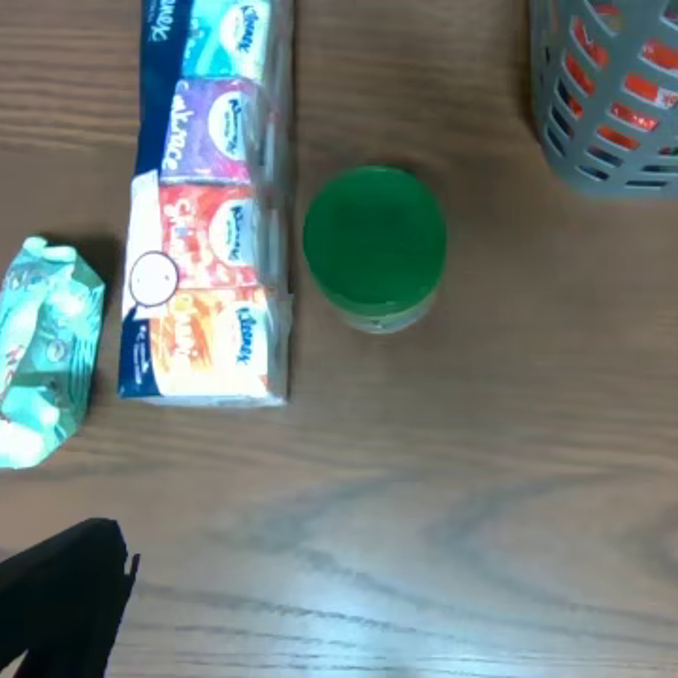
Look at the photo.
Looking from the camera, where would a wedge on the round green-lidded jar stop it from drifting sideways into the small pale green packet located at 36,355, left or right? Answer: left
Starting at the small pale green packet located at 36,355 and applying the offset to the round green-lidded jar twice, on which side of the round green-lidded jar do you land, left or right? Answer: right
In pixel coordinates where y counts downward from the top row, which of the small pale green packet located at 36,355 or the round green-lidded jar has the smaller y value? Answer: the round green-lidded jar
